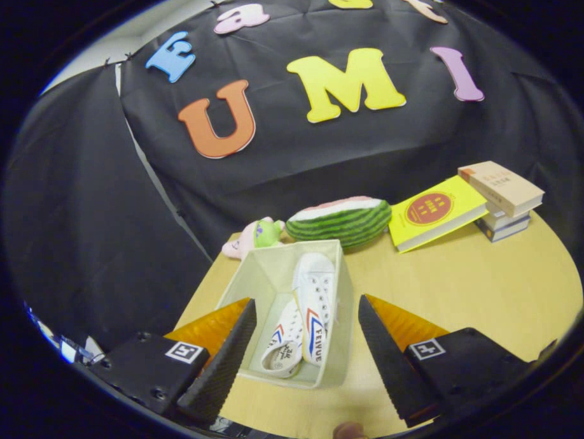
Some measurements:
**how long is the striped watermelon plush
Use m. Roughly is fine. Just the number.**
0.29

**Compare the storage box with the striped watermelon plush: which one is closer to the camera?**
storage box

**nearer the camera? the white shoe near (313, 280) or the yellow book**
white shoe

